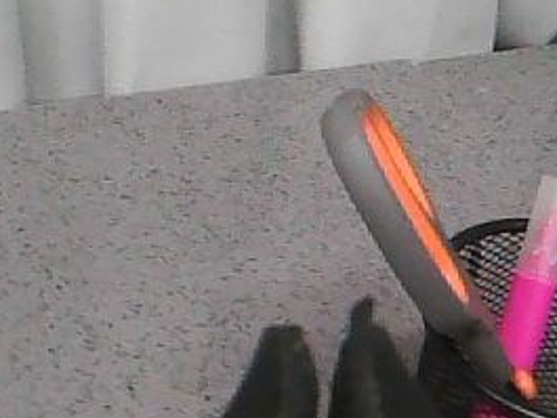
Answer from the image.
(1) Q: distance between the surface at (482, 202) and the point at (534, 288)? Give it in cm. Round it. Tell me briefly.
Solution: Approximately 18 centimeters.
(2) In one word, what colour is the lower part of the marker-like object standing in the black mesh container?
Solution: Pink
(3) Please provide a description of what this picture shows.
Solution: The picture shows a speckled grey surface with a black mesh container at the right holding a grey and orange object and a pink marker-like object, with dark gripper fingers at the bottom and pale hanging fabric in the background.
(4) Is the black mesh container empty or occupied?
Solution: The black mesh container is occupied.
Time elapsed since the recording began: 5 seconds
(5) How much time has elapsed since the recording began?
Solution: 5 seconds
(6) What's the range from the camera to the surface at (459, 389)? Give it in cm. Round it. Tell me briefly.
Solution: I'd say 31 centimeters.
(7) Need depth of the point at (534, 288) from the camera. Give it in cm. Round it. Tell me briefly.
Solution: Estimated at 34 centimeters.
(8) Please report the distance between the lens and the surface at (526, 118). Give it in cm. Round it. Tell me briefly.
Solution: Around 58 centimeters.
